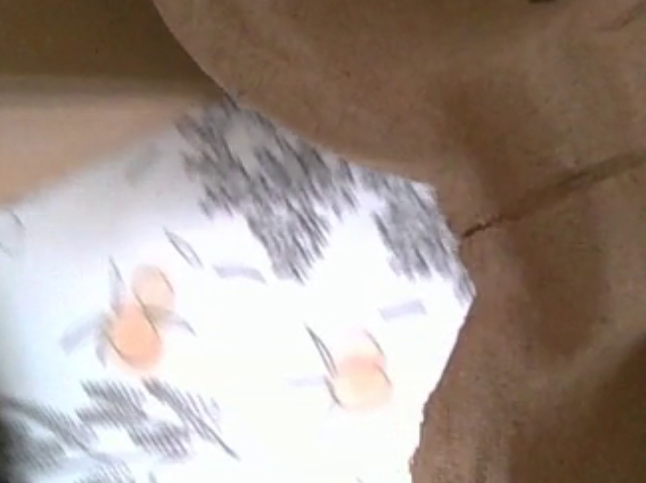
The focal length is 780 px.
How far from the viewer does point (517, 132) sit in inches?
4.03

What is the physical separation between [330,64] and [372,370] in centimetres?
5.3

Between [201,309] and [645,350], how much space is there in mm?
77

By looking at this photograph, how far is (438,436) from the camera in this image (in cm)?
9.3

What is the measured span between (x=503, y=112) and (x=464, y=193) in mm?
12

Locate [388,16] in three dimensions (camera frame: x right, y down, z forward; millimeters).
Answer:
(9, -30, 104)

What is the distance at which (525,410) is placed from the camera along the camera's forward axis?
0.301ft

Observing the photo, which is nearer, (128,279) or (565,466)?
(565,466)

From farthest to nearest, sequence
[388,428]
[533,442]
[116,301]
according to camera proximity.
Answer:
[116,301]
[388,428]
[533,442]

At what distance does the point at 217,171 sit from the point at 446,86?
4.9 cm

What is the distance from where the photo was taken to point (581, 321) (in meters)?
0.10

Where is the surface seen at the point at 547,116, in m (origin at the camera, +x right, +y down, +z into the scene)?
(0.030, -0.016, 0.102)

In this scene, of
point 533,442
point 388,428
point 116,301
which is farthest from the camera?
point 116,301

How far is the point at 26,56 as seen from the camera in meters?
0.10

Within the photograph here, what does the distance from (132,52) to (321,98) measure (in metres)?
0.03

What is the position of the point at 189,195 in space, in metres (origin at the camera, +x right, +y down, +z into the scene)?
(-0.023, -0.008, 0.140)

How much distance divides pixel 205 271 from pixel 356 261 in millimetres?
30

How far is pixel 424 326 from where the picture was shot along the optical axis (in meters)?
0.12

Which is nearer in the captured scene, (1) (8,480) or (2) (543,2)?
(2) (543,2)

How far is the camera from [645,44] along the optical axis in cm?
9.8

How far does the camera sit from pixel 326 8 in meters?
0.10

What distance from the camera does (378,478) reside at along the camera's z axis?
5.24 inches
